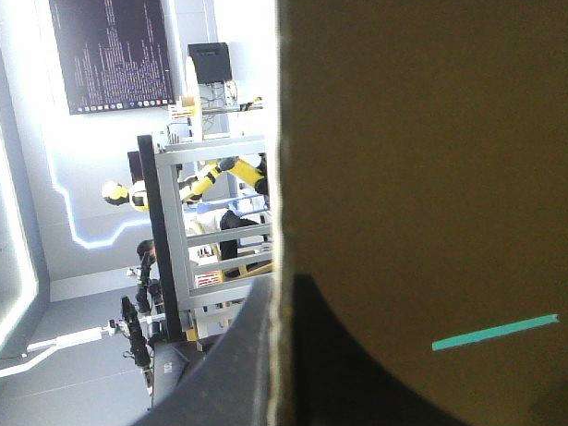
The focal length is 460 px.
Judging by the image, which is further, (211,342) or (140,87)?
(140,87)

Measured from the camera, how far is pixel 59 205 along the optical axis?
4.385 m

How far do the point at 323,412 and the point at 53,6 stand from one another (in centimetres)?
476.1

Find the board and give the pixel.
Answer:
(429, 176)

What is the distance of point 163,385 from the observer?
4.236 ft

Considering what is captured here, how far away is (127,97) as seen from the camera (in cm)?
424.4

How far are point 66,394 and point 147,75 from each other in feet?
8.982

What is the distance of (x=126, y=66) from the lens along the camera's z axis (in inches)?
164.42

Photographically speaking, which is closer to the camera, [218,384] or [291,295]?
[218,384]

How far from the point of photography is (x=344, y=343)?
8.5cm

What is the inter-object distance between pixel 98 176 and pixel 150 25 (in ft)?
4.909

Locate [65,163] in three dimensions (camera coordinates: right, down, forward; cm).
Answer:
(-206.3, -47.3, 429.8)

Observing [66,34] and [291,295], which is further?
[66,34]

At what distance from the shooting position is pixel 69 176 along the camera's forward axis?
14.228 feet

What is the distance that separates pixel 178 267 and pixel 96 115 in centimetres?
328.9

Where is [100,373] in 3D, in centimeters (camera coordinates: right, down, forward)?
(-136.7, 119.3, 347.9)

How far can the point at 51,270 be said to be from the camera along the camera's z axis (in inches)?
177.84

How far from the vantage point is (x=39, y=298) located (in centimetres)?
437.4
